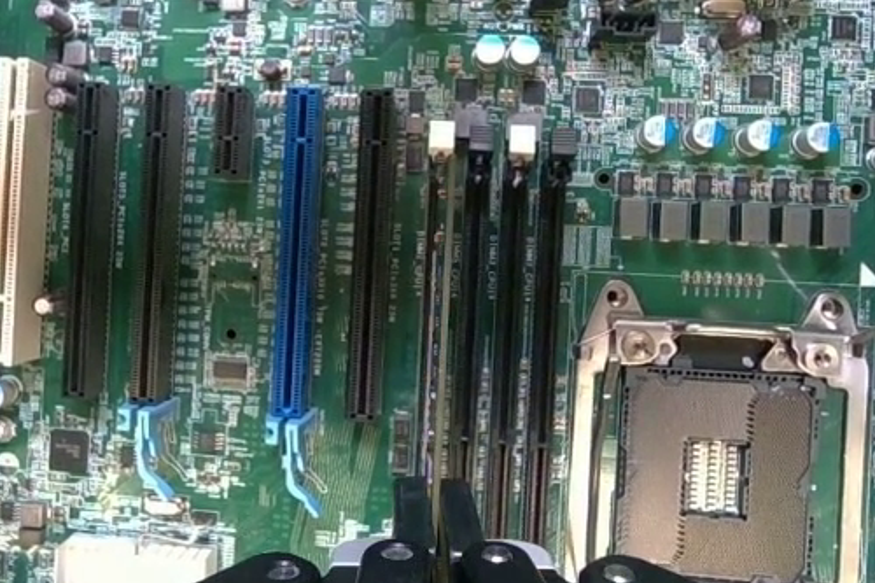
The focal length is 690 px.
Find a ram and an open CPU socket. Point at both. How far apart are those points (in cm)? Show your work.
Ram: at (431, 338), depth: about 19.2 cm
Open CPU socket: at (711, 477), depth: about 18.6 cm
Offset in the image plane: about 8.4 cm
Depth offset = 19.2 - 18.6 = 0.6 cm
Total distance = sqrt(offset in the image plane^2 + depth offset^2) = sqrt(8.4^2 + 0.6^2) = 8.4 cm
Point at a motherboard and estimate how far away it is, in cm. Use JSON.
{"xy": [258, 21], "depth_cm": 20.0}
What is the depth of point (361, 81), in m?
0.197
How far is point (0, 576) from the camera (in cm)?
20.4
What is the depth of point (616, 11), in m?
0.180
